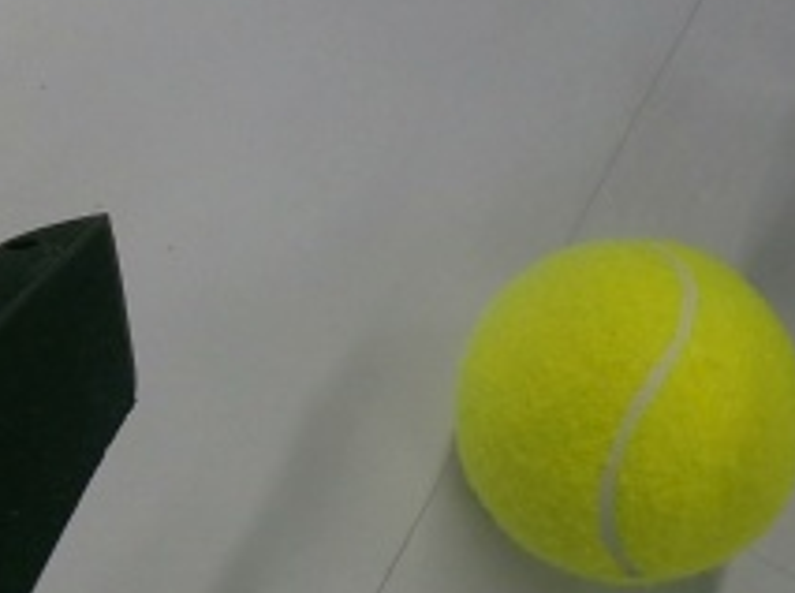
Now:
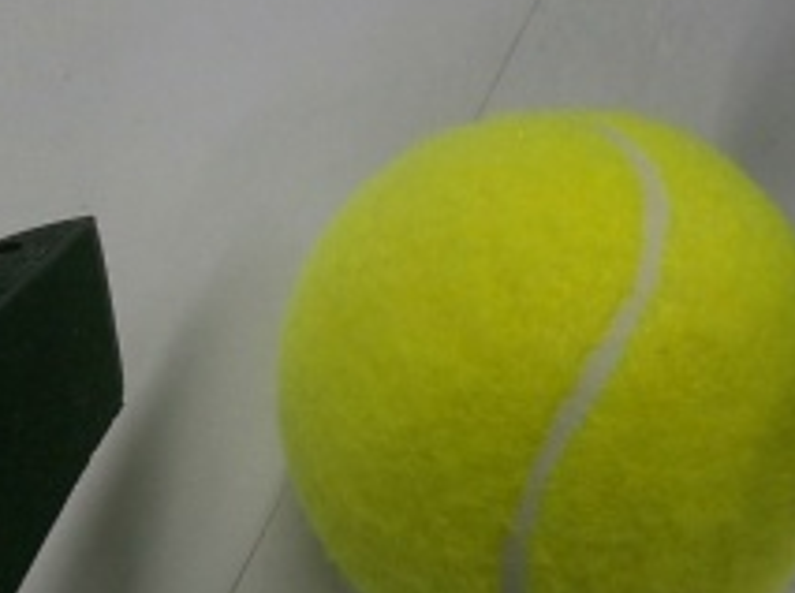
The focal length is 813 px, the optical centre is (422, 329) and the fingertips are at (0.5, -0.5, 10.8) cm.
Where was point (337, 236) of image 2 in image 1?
[501, 307]
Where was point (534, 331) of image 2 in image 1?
[621, 355]
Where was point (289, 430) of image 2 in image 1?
[470, 417]
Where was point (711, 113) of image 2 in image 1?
[737, 243]
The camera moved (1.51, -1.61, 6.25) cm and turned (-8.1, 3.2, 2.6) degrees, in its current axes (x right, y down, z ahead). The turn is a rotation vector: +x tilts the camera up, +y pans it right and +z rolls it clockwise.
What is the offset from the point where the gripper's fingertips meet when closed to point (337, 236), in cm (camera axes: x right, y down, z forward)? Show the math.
Same point in image 1: (501, 307)
Lens distortion: small
Without the rotation = (501, 307) rotated by (8.1, -3.2, -2.6) degrees = (452, 188)
Shift in x = 452 - 337 = 115 px
Pixels from centre = 452 - 422 = 30 px
Depth = (focal length * move right - pixels from centre * move ahead) / shift = (813 * 1.51 - 30 * 6.25) / 115 = (1227.63 - 187.5) / 115 = 1040.13 / 115 = 9.0 cm
Right of the camera = (x - centre x) * depth / focal length = (337 - 422) * 9.0 / 813 = -0.9 cm
Down from the camera = (y - centre y) * depth / focal length = (236 - 329) * 9.0 / 813 = -1.0 cm
From the fingertips = (right, down, depth) - fingertips = (-0.9, -1.0, 9.0) - (0.5, -0.5, 10.8) = (-1.4, -0.5, -1.8) cm
Between the fingers? maybe
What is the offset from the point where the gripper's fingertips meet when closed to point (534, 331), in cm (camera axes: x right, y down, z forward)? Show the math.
Same point in image 1: (621, 355)
Lens distortion: small
Without the rotation = (621, 355) rotated by (8.1, -3.2, -2.6) degrees = (573, 232)
Shift in y = 232 - 331 = -99 px
Pixels from centre = 232 - 329 = -97 px
Depth = (focal length * move down - pixels from centre * move ahead) / shift = (813 * (-1.61) - (-97) * 6.25) / (-99) = (-1308.93 - (-606.25)) / (-99) = -702.68 / (-99) = 7.1 cm
Right of the camera = (x - centre x) * depth / focal length = (534 - 422) * 7.1 / 813 = 1.0 cm
Down from the camera = (y - centre y) * depth / focal length = (331 - 329) * 7.1 / 813 = 0.0 cm
From the fingertips = (right, down, depth) - fingertips = (1.0, 0.0, 7.1) - (0.5, -0.5, 10.8) = (0.5, 0.5, -3.7) cm
Between the fingers? maybe
